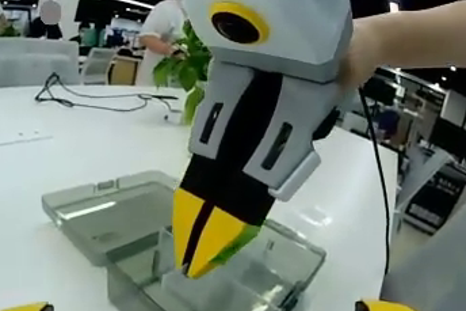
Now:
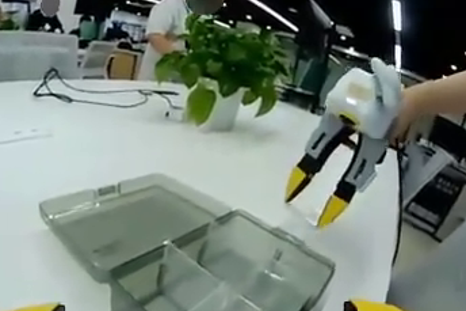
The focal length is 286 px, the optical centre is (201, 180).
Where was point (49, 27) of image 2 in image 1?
[50, 35]
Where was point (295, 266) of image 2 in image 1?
[287, 254]
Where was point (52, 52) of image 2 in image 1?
[53, 58]
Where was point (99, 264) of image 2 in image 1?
[97, 248]
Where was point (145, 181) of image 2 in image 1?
[143, 177]
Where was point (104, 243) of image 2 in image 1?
[103, 232]
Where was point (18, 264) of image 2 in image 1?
[20, 252]
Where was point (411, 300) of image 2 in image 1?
[406, 291]
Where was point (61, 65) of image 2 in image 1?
[62, 71]
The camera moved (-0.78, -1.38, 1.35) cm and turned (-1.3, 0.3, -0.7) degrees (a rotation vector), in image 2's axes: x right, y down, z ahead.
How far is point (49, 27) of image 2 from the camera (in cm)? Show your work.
In image 1: (50, 35)
Lens distortion: too large to triangulate
Depth ≈ 308.8 cm
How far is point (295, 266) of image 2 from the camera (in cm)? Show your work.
In image 1: (287, 254)
Lens distortion: too large to triangulate
Depth ≈ 25.6 cm
